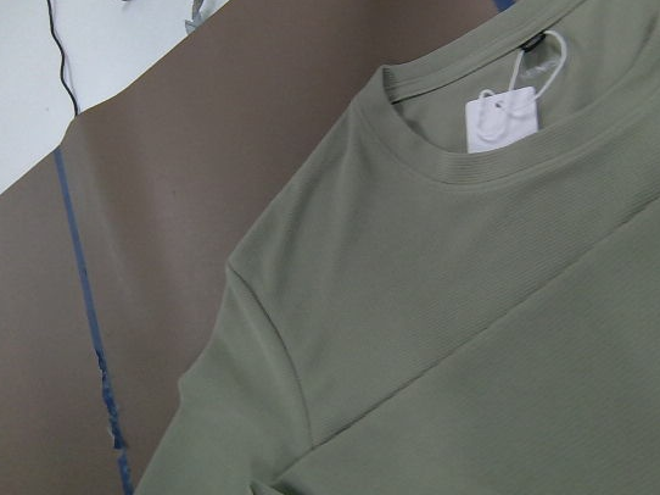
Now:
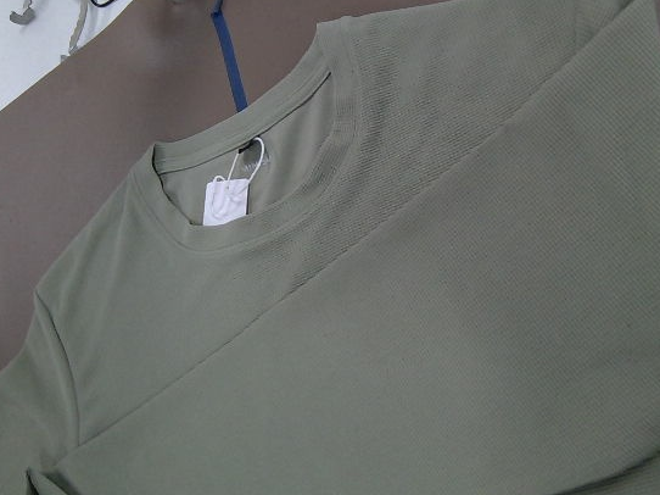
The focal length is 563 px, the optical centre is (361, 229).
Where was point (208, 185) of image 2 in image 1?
[470, 105]
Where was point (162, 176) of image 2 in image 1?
[397, 104]
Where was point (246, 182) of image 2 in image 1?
[531, 90]
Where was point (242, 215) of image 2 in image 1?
[532, 131]
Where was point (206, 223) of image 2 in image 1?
[474, 150]
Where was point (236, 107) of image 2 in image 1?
[498, 7]
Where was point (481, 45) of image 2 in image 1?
out of view
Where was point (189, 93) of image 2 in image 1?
[422, 1]
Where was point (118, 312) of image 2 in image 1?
[352, 276]
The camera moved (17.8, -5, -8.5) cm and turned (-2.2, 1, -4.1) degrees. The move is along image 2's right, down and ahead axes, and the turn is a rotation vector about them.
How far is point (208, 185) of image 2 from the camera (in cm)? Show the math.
In image 1: (470, 105)
Lens distortion: small
Without the rotation = (470, 105) rotated by (2.2, -1, 4.1) degrees = (470, 90)
Disparity in x = 470 − 208 = 262 px
Pixels from centre = 470 − 361 = 109 px
Depth = (focal length × move right − pixels from centre × move ahead) ÷ disparity = (563 × 17.8 − 109 × (-8.5)) ÷ 262 = (10021.4 − (-926.5)) ÷ 262 = 10947.9 ÷ 262 = 41.8 cm
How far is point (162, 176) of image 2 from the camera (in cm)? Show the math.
In image 1: (397, 104)
Lens distortion: small
Without the rotation = (397, 104) rotated by (2.2, -1, 4.1) degrees = (397, 84)
Disparity in x = 397 − 162 = 235 px
Pixels from centre = 397 − 361 = 36 px
Depth = (focal length × move right − pixels from centre × move ahead) ÷ disparity = (563 × 17.8 − 36 × (-8.5)) ÷ 235 = (10021.4 − (-306)) ÷ 235 = 10327.4 ÷ 235 = 43.9 cm
